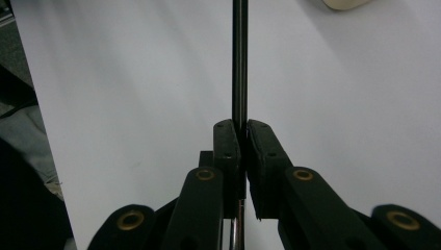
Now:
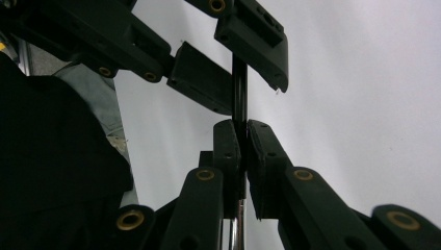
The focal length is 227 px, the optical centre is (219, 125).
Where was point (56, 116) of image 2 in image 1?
out of view
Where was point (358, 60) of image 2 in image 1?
[255, 89]
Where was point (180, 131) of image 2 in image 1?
[113, 166]
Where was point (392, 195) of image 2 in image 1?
hidden
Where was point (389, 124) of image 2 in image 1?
[284, 135]
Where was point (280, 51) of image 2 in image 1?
moved
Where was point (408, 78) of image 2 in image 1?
[292, 99]
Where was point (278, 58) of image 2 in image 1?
moved
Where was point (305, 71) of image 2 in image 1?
[216, 101]
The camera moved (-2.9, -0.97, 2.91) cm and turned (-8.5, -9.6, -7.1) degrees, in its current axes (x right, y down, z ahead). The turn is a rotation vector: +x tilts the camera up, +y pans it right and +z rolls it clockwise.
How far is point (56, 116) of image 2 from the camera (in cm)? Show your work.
Match in image 1: out of view, so can't triangulate
Estimated depth ~ 27.2 cm
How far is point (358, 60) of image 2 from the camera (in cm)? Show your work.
Match in image 1: (255, 89)
Lens distortion: small
With the camera's turn undone = (255, 89) rotated by (8.5, 9.6, 7.1) degrees = (304, 59)
Disparity in x = 304 - 358 = -54 px
Pixels from centre = 304 - 219 = 85 px
Depth = (focal length * move right - pixels from centre * move ahead) / disparity = (227 * (-2.9) - 85 * 2.91) / (-54) = (-658.3 - 247.35) / (-54) = -905.65 / (-54) = 16.8 cm
